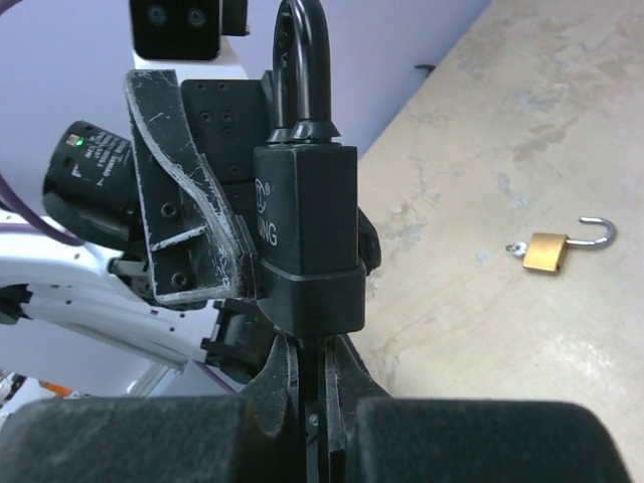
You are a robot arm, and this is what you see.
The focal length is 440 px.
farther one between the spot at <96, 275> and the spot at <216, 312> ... the spot at <216, 312>
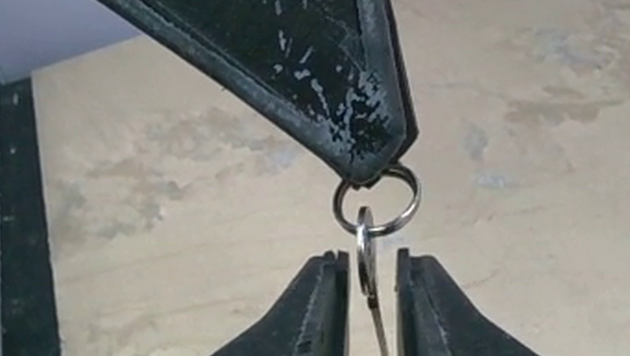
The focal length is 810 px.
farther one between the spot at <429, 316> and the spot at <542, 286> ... the spot at <542, 286>
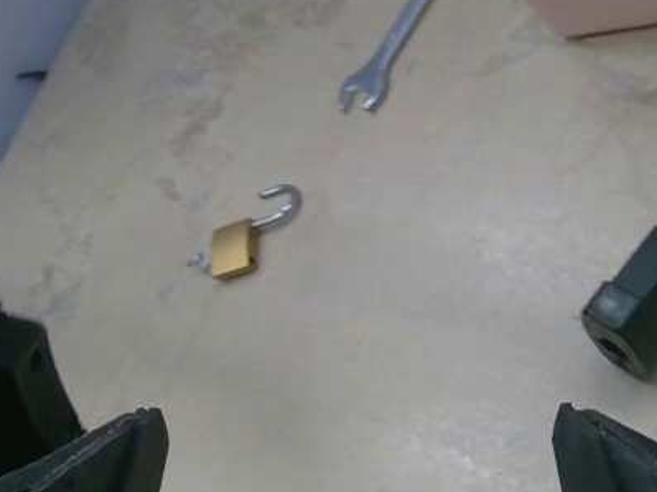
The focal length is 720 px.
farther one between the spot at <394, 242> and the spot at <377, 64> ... the spot at <377, 64>
